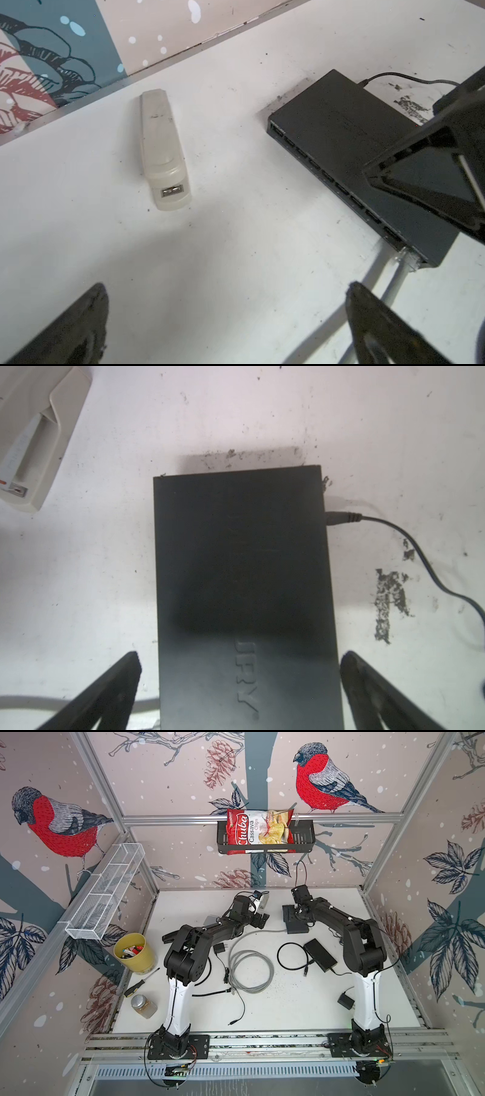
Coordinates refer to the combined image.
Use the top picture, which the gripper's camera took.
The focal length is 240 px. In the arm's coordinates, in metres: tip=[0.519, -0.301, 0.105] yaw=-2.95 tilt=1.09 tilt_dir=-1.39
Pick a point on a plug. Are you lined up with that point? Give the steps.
Plug: pixel (405, 261)
Going straight down, the gripper lands at: (221, 315)
Gap right in the image: about 0.140 m
Gap up in the image: about 0.031 m
Image right, in the arm's axes = (cos(yaw), sin(yaw)) = (cos(-2.95), sin(-2.95)) = (-0.982, -0.190)
Image up, in the arm's axes = (-sin(yaw), cos(yaw)) = (0.190, -0.982)
Move = gap right * image right + gap up * image up = 0.140 * (-0.982, -0.190) + 0.031 * (0.190, -0.982) = (-0.132, -0.057) m
Target = tip + move = (0.519, -0.301) + (-0.132, -0.057) = (0.387, -0.358) m
Distance to move = sqrt((-0.132)^2 + (-0.057)^2) = 0.144 m
Lined up (within 0.02 m)? 0.144 >= 0.02, so no
